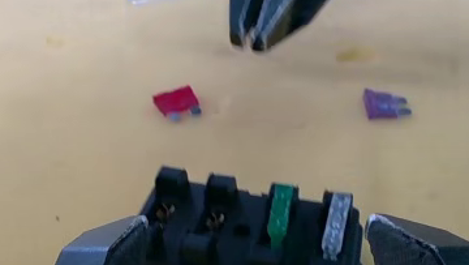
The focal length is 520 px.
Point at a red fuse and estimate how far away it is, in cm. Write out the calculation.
Location: (177, 101)
Opposite edges: (159, 109), (197, 98)
Apparent size = sqrt((197 - 159)**2 + (109 - 98)**2) = 40 px
Actual size ~ 1.8 cm
Distance = focal length * actual size / apparent size = 520 * 1.8 / 40 = 23.4 cm
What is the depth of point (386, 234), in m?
0.09
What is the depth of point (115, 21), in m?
0.31
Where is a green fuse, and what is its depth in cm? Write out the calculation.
Location: (282, 199)
Opposite edges: (273, 247), (285, 185)
Apparent size = sqrt((285 - 273)**2 + (247 - 185)**2) = 63 px
Actual size ~ 1.8 cm
Distance = focal length * actual size / apparent size = 520 * 1.8 / 63 = 14.9 cm
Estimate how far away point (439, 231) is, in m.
0.08
